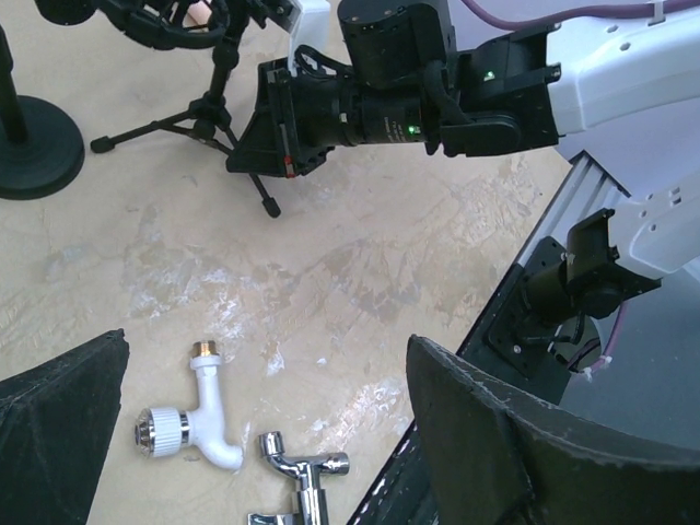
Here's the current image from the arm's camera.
With the gripper as reference, the shock-mount tripod @ <206, 112> sits to the left.
The shock-mount tripod @ <206, 112> lies at roughly 46.8 cm from the camera.
